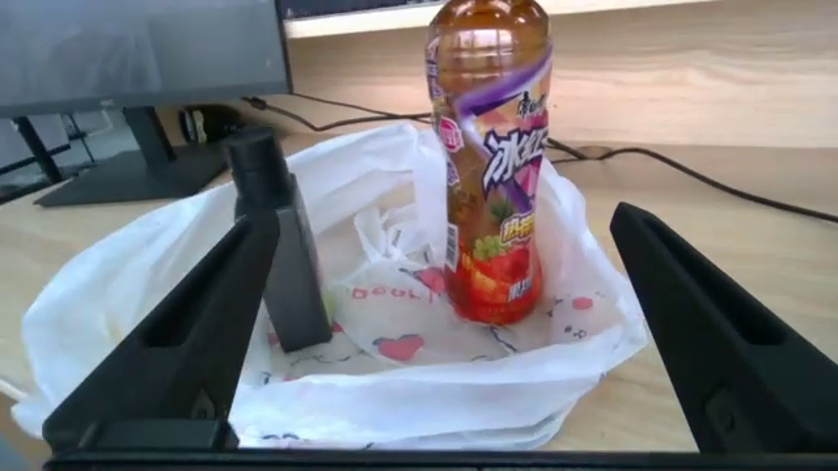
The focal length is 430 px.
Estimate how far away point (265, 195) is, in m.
0.24
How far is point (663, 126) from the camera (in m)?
0.51
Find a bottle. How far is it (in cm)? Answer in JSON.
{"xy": [263, 178], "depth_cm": 23.8}
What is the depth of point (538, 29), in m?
0.20
